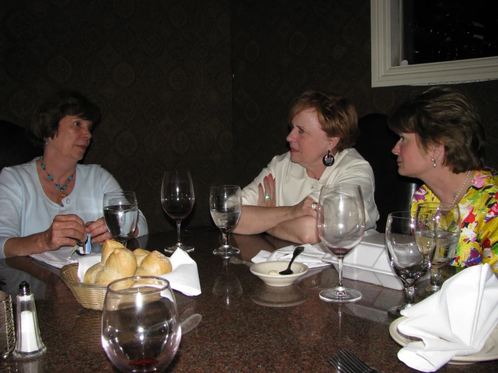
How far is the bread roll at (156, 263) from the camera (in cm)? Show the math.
Edge pixels: (146, 255), (168, 273)
Actual span ≈ 6.1 cm
Span in the image = √((168 − 146)² + (273 − 255)²) = 28 px
Focal length ≈ 450 px
Distance from the camera = focal length × actual span ÷ span in the image = 450 × 6.1 ÷ 28 = 98.0 cm
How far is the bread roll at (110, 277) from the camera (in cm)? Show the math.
Edge pixels: (95, 283), (117, 272)
Actual span ≈ 4.8 cm
Span in the image = √((117 − 95)² + (283 − 272)²) = 25 px
Distance from the camera = focal length × actual span ÷ span in the image = 450 × 4.8 ÷ 25 = 86.4 cm
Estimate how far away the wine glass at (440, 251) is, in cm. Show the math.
Edge pixels: (426, 203), (436, 291)
Actual span ≈ 18.7 cm
Span in the image = √((436 − 426)² + (291 − 203)²) = 89 px
Distance from the camera = focal length × actual span ÷ span in the image = 450 × 18.7 ÷ 89 = 94.6 cm
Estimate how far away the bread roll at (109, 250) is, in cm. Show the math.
Edge pixels: (101, 262), (122, 244)
Actual span ≈ 6.0 cm
Span in the image = √((122 − 101)² + (262 − 244)²) = 28 px
Distance from the camera = focal length × actual span ÷ span in the image = 450 × 6.0 ÷ 28 = 96.4 cm
